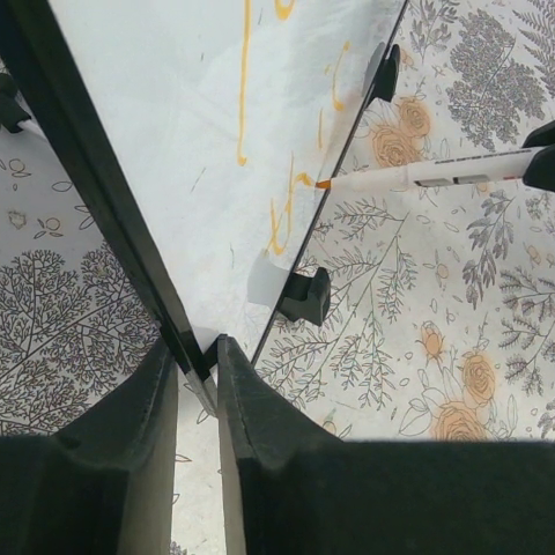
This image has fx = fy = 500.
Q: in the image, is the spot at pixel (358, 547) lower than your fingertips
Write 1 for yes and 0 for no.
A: 1
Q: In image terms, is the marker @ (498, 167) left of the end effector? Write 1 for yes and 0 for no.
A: 0
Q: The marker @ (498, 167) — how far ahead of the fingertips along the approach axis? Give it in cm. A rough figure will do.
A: 6 centimeters
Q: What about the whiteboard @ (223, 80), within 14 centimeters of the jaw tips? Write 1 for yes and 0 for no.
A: 1
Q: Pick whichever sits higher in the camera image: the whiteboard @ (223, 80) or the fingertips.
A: the whiteboard @ (223, 80)
